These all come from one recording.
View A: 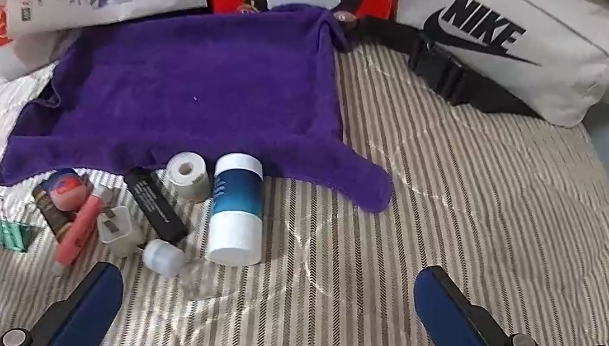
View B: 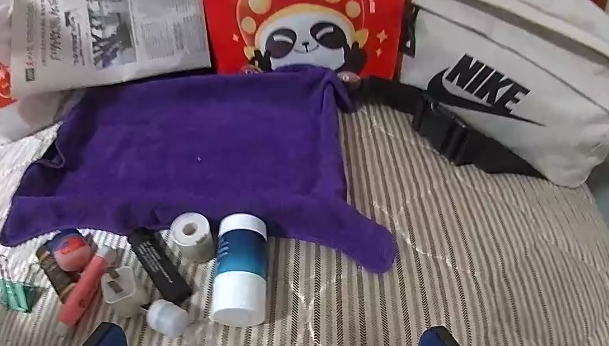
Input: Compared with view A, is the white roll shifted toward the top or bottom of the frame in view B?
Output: bottom
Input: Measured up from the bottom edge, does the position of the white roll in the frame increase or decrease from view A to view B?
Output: decrease
